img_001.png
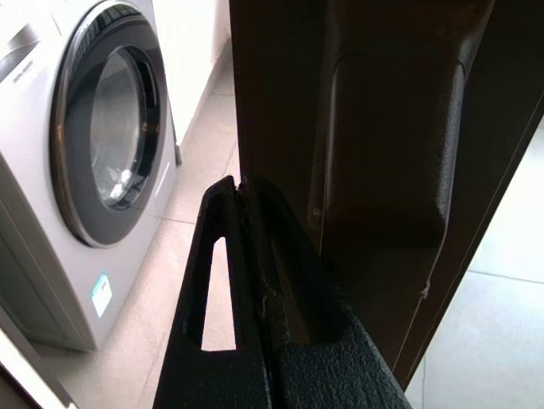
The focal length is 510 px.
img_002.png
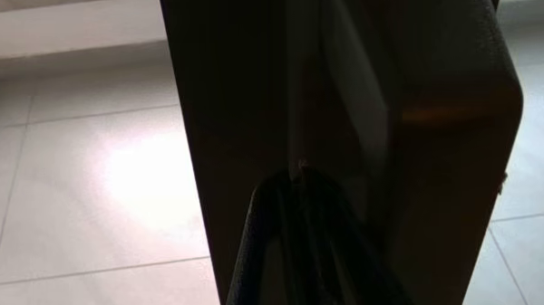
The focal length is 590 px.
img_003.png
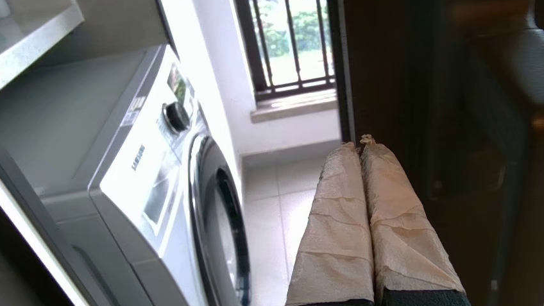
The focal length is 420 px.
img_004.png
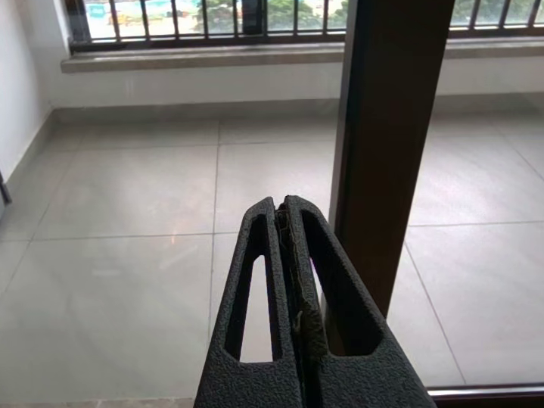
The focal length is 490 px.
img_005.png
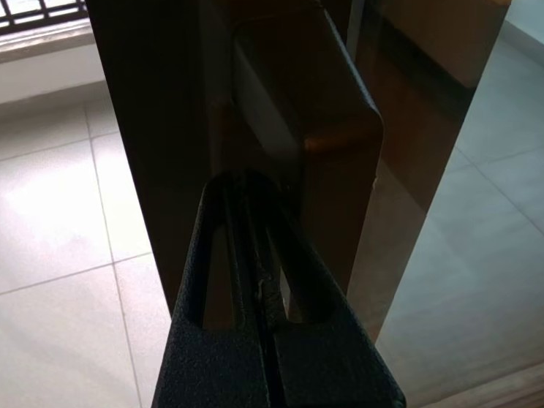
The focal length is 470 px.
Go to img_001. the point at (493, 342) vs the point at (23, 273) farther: The point at (493, 342).
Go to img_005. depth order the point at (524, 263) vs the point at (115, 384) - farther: The point at (524, 263).
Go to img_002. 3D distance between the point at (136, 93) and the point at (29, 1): 0.42m.
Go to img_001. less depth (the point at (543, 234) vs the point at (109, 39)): The point at (109, 39).
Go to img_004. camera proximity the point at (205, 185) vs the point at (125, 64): The point at (205, 185).
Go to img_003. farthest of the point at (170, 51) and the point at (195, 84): The point at (195, 84).
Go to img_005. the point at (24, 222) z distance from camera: 1.45m.
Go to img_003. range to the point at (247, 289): 1.09m.
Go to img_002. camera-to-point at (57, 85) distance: 1.96m.
